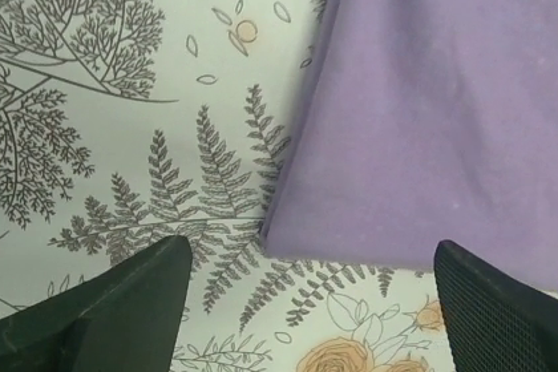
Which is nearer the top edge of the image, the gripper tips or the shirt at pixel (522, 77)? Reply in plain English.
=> The shirt at pixel (522, 77) is nearer the top of the image than the gripper tips.
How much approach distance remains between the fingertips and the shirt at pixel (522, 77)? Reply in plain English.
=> Approximately 9.8 centimetres.
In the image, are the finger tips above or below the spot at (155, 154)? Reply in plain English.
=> In the image, the finger tips are below the spot at (155, 154).
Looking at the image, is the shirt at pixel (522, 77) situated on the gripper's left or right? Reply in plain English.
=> Right!
